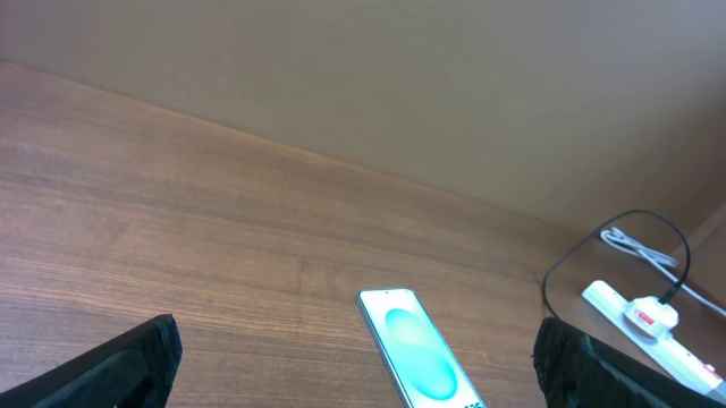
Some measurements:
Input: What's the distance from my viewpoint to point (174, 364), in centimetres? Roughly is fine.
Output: 9 centimetres
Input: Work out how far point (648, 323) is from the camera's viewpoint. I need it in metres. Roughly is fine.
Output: 0.49 metres
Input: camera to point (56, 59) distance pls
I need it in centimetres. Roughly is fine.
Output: 49 centimetres
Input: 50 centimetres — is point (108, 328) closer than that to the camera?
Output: yep
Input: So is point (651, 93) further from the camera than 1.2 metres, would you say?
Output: nope
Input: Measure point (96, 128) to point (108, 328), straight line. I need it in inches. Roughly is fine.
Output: 12 inches
